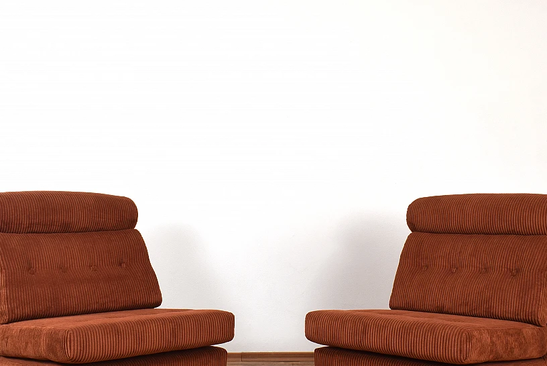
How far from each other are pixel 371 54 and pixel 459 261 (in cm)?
176

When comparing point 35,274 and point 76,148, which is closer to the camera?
point 35,274

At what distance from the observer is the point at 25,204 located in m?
3.45

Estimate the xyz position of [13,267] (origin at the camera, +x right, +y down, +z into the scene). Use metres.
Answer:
(-1.20, 0.39, 3.23)

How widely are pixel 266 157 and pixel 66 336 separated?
7.17 ft

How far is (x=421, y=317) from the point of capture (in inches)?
125

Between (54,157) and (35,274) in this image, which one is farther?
(54,157)

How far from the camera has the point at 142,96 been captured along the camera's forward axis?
4.66 meters

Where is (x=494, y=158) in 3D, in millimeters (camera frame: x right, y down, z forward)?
(1457, -161, 4675)

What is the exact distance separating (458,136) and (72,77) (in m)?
2.59

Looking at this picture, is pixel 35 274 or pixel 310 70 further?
pixel 310 70

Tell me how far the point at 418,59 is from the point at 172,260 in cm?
210

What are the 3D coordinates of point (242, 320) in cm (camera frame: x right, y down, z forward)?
(-20, 90, 458)

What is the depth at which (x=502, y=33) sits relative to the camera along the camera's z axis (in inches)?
186

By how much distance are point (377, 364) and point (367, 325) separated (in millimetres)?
185

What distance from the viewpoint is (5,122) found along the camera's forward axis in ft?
15.3

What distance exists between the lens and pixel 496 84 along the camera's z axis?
15.4 ft

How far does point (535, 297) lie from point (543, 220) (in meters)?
0.38

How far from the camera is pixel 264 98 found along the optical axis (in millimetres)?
4667

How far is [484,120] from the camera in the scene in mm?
4691

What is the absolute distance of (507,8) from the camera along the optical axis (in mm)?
4730
